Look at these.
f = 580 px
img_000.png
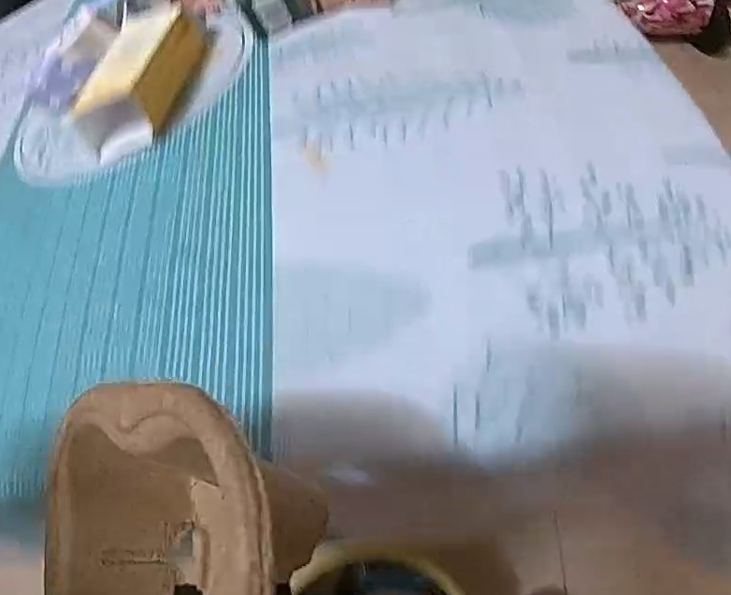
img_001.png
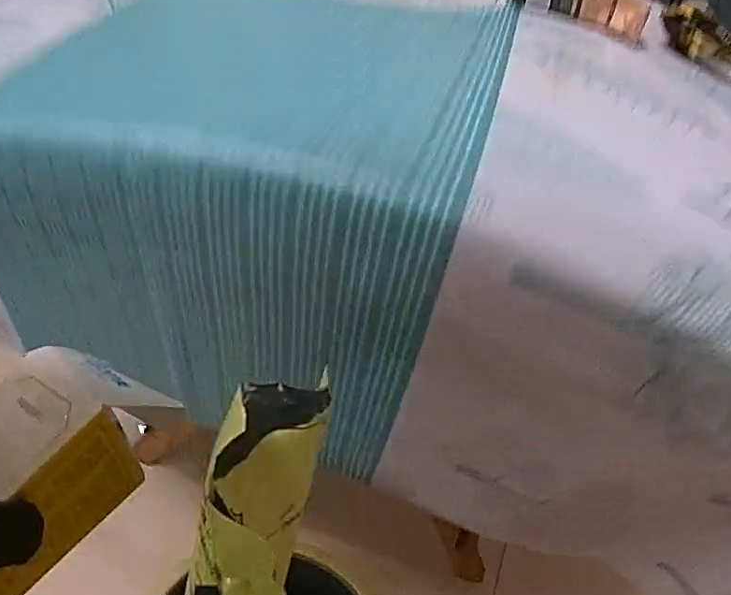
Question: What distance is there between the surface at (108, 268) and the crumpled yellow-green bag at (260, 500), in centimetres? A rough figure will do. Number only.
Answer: 18

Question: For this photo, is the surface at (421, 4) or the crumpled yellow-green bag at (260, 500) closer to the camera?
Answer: crumpled yellow-green bag at (260, 500)

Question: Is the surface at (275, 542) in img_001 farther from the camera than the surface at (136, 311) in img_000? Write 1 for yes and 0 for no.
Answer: 0

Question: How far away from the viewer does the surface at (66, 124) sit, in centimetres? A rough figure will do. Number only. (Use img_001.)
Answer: 20

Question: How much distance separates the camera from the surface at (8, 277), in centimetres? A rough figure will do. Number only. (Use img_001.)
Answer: 26

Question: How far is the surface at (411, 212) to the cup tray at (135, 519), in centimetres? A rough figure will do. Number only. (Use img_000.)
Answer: 18

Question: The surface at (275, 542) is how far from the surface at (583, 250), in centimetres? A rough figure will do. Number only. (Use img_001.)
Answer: 13

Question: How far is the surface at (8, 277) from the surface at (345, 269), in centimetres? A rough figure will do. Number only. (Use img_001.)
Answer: 19

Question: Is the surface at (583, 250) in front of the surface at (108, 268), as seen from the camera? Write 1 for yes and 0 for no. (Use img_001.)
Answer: 1

